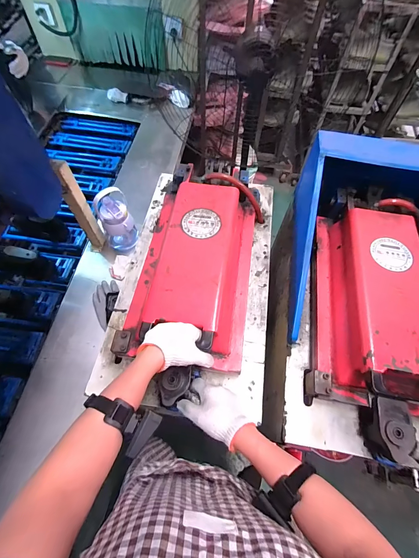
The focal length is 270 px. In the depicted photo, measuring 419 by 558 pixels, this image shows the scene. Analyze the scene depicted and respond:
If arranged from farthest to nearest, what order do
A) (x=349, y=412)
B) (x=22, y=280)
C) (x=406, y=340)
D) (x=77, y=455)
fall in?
(x=22, y=280)
(x=349, y=412)
(x=406, y=340)
(x=77, y=455)

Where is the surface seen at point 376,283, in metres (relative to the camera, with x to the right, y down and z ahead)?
(0.376, 0.010, 0.614)

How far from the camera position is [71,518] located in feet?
1.041

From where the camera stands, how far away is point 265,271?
0.772m

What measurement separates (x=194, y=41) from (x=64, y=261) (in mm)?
1284

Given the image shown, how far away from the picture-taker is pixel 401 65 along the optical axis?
1578 mm

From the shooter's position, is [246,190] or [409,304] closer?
[409,304]

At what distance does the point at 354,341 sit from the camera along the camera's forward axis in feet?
1.898

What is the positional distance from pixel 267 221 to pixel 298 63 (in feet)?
4.077

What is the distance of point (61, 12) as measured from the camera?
1435mm

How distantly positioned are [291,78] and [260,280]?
56.96 inches

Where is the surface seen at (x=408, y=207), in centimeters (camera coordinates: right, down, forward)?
(53.0, -19.0, 72.5)

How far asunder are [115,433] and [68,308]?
1.858 ft

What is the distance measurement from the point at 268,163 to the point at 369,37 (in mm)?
837

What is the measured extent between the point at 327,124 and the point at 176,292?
174.5 cm

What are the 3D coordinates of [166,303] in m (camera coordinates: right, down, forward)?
(-0.090, 0.051, 0.570)

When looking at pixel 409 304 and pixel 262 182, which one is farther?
pixel 262 182

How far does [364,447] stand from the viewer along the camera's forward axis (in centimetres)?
57.2

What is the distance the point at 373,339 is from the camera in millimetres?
551

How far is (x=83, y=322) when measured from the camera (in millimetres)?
833

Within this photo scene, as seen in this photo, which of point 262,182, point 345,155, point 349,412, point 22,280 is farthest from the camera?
point 262,182

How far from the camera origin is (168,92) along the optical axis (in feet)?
4.633

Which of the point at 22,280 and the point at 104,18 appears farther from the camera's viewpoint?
the point at 104,18
